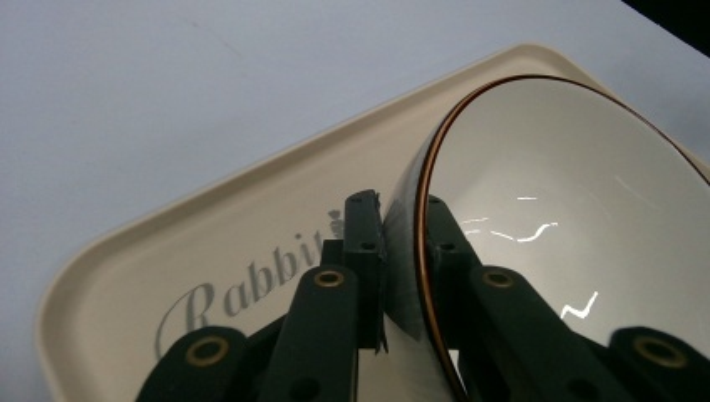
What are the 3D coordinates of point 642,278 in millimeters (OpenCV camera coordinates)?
(92, 25, 116)

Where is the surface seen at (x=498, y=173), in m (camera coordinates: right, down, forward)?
(0.050, -0.010, 0.128)

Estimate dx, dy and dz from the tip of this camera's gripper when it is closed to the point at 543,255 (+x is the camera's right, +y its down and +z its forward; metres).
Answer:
(0.063, 0.013, 0.026)

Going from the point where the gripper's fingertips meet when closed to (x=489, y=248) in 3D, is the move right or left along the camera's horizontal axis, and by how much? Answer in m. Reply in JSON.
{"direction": "right", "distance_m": 0.044}

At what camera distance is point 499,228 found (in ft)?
0.47

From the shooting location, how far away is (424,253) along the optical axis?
0.218ft

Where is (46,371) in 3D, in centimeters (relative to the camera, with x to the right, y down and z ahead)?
(-10.6, 5.8, 12.4)

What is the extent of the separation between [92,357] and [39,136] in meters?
0.12

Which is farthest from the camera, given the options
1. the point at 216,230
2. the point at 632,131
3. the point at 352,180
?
the point at 352,180

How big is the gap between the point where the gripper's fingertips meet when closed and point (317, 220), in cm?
8.0

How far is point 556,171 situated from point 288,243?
119 mm

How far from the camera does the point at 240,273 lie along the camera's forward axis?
166 mm

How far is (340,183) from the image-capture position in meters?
0.20

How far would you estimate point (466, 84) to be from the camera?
0.27 metres

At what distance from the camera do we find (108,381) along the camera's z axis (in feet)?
0.44

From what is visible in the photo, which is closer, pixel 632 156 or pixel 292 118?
pixel 632 156

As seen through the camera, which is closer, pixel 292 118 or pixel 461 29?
pixel 292 118

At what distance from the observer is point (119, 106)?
201 mm

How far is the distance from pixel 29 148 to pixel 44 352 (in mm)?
108

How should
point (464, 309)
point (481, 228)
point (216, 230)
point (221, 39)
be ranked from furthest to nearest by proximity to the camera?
point (221, 39)
point (216, 230)
point (481, 228)
point (464, 309)

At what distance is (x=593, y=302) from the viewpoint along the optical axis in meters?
0.13

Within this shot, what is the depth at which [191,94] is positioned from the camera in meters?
0.22

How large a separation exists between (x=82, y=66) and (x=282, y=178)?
0.453 ft

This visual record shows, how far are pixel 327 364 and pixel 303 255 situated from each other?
128 millimetres

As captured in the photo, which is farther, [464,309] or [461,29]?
[461,29]

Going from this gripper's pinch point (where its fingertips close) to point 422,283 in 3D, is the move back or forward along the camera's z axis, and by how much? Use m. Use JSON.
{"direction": "back", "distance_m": 0.050}

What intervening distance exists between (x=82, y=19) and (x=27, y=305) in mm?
184
